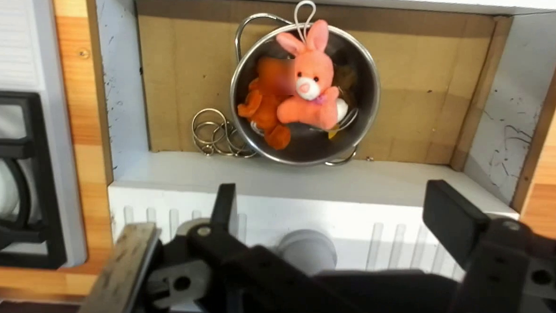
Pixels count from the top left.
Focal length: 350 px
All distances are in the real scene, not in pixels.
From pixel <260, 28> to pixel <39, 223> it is 23.5 cm.
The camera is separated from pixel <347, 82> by 29.9 cm.
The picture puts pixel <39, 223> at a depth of 25.5 cm.
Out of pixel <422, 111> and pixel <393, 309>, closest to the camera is pixel <393, 309>.
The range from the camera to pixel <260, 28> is 30.7 cm.
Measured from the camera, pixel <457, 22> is 30.3 cm away.
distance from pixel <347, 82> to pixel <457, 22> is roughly 11.0 cm
